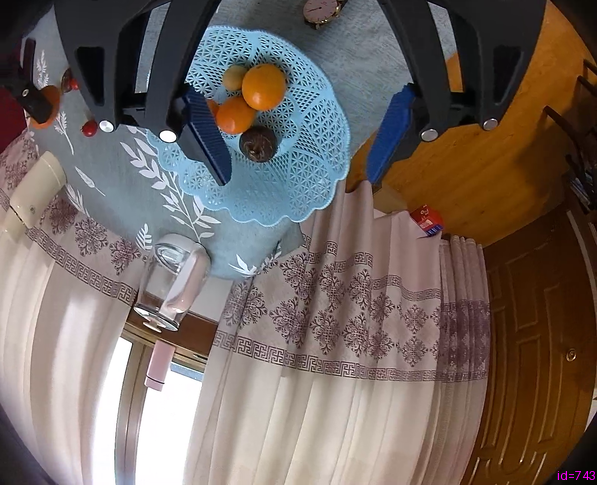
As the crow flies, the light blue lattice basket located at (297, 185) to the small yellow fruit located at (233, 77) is 13.2 centimetres.
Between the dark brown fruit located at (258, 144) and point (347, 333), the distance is 65.4 centimetres.
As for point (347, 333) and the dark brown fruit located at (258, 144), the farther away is point (347, 333).
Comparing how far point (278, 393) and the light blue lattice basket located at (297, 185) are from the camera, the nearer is the light blue lattice basket located at (297, 185).
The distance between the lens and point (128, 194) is 36.6 centimetres.
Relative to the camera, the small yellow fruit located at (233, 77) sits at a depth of 15.9 centimetres.
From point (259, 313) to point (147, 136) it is 55.8 centimetres.
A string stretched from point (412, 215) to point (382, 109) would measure 118.1 centimetres.
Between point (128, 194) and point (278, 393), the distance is 64.6 centimetres.
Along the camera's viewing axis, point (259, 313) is 64.2 centimetres out.
